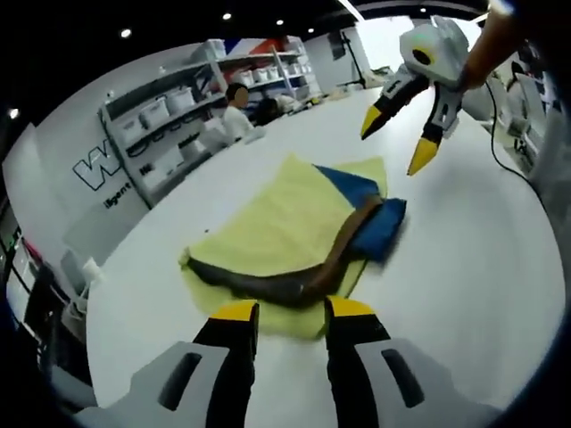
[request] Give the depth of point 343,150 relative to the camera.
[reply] 40.2 centimeters
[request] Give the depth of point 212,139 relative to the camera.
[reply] 200.0 centimeters
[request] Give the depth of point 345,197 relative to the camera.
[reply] 24.8 centimeters
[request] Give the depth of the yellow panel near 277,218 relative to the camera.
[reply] 27.4 centimeters
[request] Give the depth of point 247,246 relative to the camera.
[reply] 23.3 centimeters
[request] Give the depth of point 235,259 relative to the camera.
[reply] 21.2 centimeters
